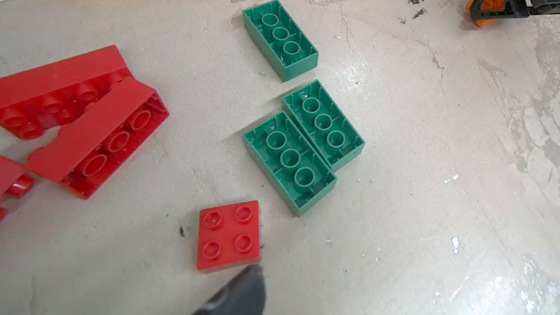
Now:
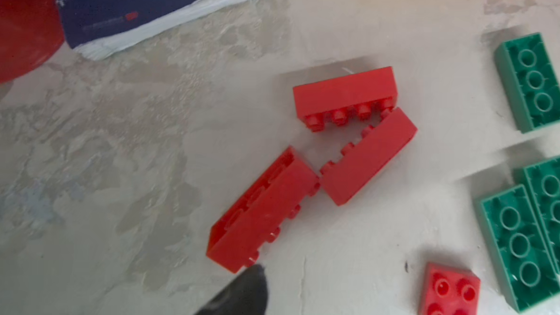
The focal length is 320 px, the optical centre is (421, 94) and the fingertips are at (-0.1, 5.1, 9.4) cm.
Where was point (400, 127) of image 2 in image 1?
[133, 91]
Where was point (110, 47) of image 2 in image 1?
out of view
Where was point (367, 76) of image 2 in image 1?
[82, 58]
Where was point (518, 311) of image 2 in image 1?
[296, 207]
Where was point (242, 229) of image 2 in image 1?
out of view
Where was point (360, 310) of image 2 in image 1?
[126, 297]
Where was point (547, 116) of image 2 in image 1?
[297, 56]
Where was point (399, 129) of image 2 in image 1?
[132, 94]
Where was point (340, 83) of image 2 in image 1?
[45, 70]
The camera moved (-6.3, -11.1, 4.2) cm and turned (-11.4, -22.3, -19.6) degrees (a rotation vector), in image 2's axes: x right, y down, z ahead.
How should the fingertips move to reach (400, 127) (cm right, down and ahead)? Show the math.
Match in image 1: (133, 91)
Lens distortion: small
Without the rotation = (133, 91) rotated by (11.4, 22.3, 19.6) degrees = (321, -28)
Parallax in y = -28 - 127 = -155 px
Pixels from centre = -28 - 94 = -122 px
Depth = (focal length * move down - pixels from centre * move ahead) / parallax = (320 * (-11.1) - (-122) * 4.2) / (-155) = (-3552 - (-512.4)) / (-155) = -3039.6 / (-155) = 19.6 cm
Right of the camera = (x - centre x) * depth / focal length = (400 - 421) * 19.6 / 320 = -1.3 cm
Down from the camera = (y - centre y) * depth / focal length = (127 - 94) * 19.6 / 320 = 2.0 cm
Offset = (right, down, depth) - fingertips = (-1.3, 2.0, 19.6) - (-0.1, 5.1, 9.4) = (-1.2, -3.1, 10.2) cm
Would closing now pinch that exact spot? no
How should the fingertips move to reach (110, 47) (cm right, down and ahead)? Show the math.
Match in image 1: out of view, so can't triangulate
Depth by eye: about 21.3 cm
Right of the camera: about -20.8 cm
Down from the camera: about -2.9 cm
Offset = (right, down, depth) - fingertips = (-20.8, -2.9, 21.3) - (-0.1, 5.1, 9.4) = (-20.7, -8.0, 11.9) cm
Would closing now pinch that exact spot? no
